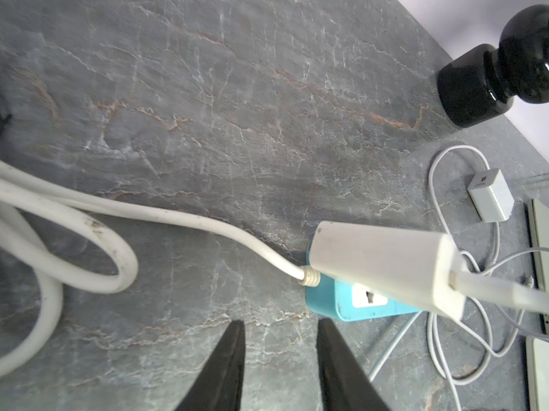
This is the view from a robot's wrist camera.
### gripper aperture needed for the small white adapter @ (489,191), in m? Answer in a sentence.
The real width of the small white adapter @ (489,191) is roughly 0.050 meters.

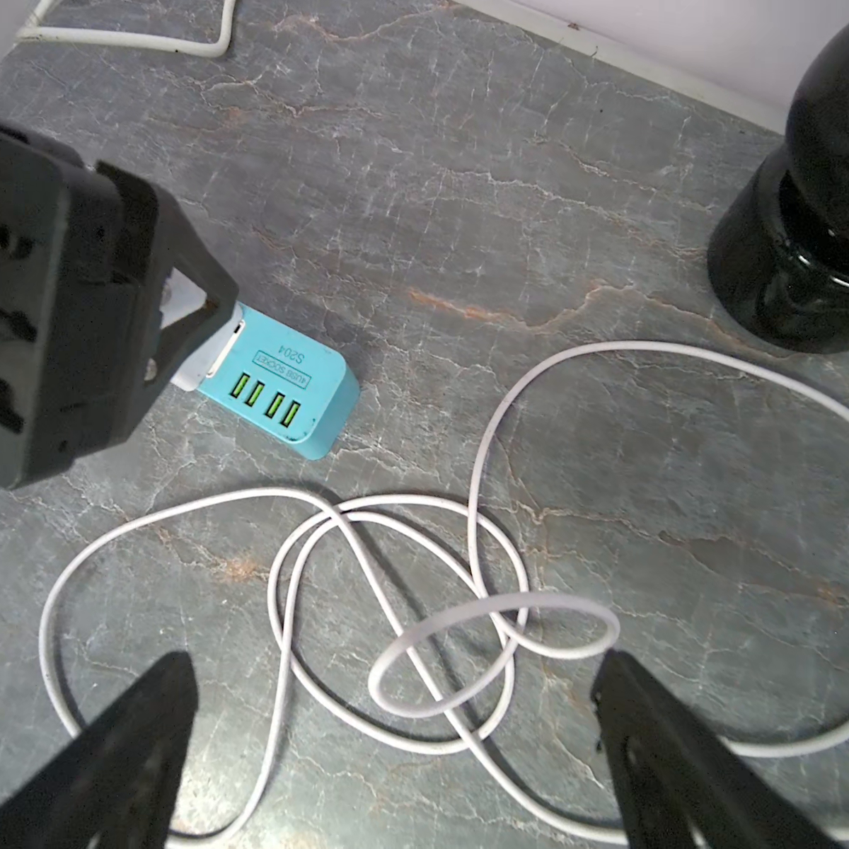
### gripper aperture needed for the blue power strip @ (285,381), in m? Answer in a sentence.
The real width of the blue power strip @ (285,381) is roughly 0.047 meters.

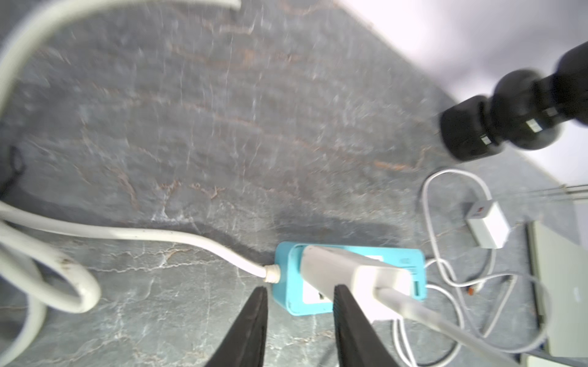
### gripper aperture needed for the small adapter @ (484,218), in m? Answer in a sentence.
The real width of the small adapter @ (484,218) is roughly 0.052 meters.

